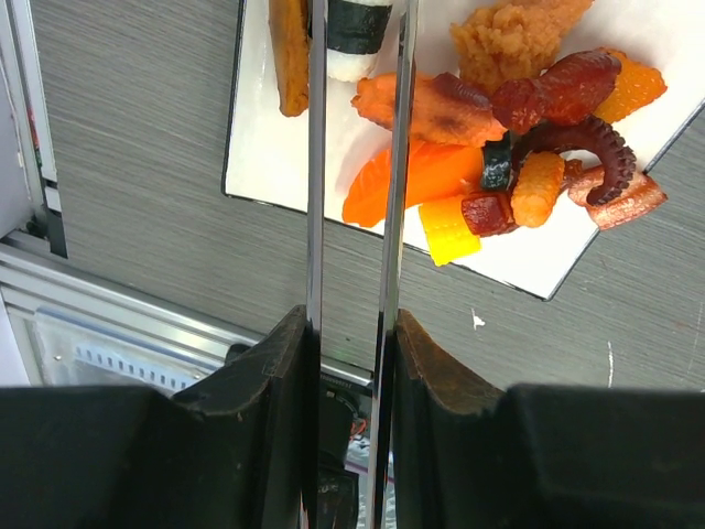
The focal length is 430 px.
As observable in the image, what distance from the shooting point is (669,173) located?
0.756 feet

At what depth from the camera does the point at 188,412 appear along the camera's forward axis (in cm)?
4.0

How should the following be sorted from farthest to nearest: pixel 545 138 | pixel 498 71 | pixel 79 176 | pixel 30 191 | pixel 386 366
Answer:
1. pixel 30 191
2. pixel 79 176
3. pixel 545 138
4. pixel 498 71
5. pixel 386 366

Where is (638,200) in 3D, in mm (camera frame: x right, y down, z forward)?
(142, -33, 212)

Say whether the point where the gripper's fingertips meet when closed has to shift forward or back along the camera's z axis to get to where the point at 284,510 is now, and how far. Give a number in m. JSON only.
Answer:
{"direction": "back", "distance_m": 0.068}

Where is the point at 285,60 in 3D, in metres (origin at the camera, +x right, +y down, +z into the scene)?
(-0.029, -0.090, 0.187)

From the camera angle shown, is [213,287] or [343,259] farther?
[213,287]

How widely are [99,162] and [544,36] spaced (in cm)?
27.2

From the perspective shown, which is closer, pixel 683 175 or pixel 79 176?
pixel 683 175

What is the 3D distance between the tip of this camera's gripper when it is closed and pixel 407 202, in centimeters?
9.9

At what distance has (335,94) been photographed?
21.4 centimetres

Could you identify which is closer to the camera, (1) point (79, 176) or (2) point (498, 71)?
(2) point (498, 71)

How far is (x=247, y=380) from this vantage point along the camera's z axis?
8.2 centimetres

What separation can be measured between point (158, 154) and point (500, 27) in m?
0.213

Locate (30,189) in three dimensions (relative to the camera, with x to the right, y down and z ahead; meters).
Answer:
(-0.280, -0.067, 0.370)

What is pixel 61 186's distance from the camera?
30.5 centimetres

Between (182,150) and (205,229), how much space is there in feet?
0.200

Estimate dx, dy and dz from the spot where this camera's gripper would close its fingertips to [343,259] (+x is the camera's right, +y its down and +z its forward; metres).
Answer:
(-0.005, -0.022, 0.157)

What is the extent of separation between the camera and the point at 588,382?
0.348 metres

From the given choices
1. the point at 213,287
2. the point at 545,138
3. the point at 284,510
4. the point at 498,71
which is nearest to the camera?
the point at 284,510

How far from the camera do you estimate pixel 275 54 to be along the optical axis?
0.629ft

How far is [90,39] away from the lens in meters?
0.234

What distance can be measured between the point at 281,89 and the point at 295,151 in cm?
4.0

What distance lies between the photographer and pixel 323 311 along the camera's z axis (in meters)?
0.344

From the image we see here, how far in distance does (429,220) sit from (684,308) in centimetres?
19.7

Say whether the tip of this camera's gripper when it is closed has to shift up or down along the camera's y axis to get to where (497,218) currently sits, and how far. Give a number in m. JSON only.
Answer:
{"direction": "up", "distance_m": 0.040}

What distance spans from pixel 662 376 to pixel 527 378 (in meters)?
0.099
